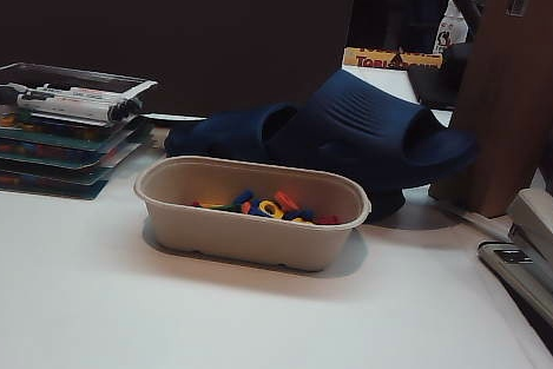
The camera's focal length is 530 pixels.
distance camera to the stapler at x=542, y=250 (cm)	40.0
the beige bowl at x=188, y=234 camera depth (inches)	16.7
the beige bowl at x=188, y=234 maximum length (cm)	16.7
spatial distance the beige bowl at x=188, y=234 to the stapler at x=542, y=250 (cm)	26.7
